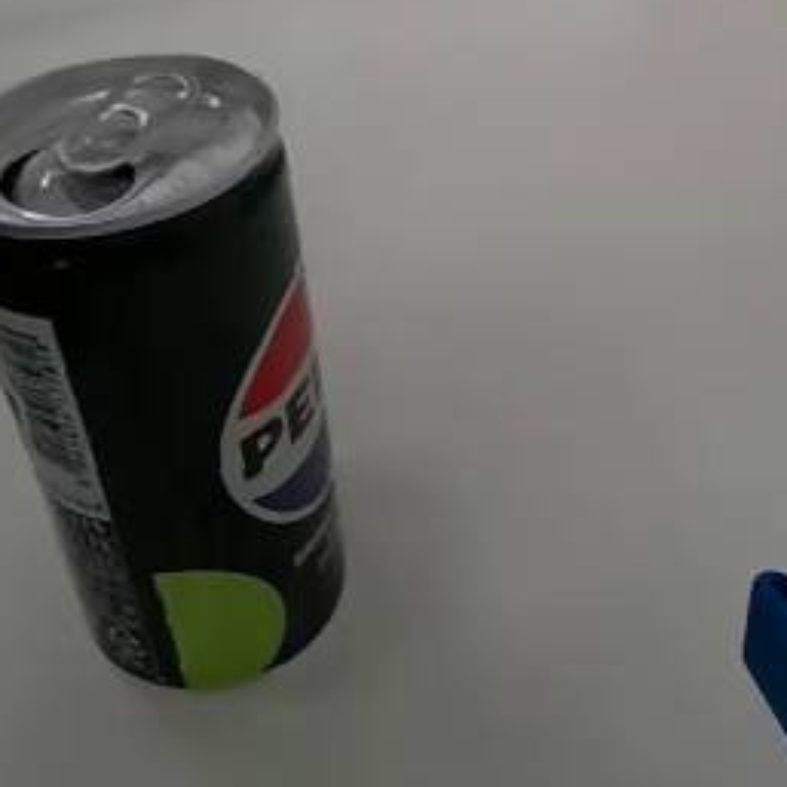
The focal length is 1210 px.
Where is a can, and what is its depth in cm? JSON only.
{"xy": [151, 372], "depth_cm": 17.4}
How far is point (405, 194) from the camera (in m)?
0.349
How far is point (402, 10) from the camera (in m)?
0.454
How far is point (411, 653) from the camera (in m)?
0.219
